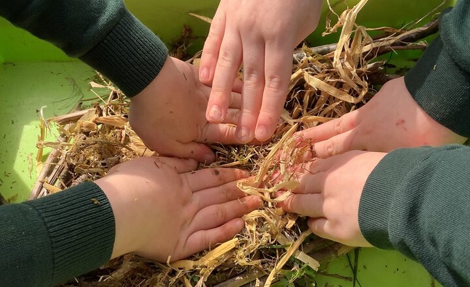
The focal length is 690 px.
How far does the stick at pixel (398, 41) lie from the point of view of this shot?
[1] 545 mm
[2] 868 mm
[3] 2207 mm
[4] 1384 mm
1
